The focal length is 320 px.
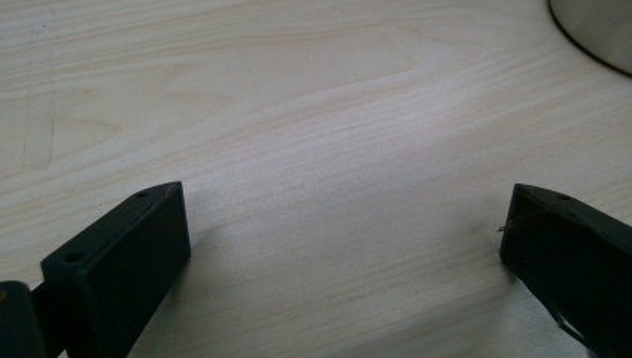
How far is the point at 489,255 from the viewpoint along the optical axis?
0.368 feet

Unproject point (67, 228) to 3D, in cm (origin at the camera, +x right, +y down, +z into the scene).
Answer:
(-8.9, 1.8, 11.5)

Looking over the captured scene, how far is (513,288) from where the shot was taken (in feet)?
0.328

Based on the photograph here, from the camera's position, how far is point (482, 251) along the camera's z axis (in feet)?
0.370

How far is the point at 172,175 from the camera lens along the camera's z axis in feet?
0.407

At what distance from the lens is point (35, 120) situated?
13.4cm

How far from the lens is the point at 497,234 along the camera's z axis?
115mm

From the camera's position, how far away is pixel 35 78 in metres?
0.144

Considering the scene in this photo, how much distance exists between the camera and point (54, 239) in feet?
0.373

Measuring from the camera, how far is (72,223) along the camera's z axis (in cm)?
11.6
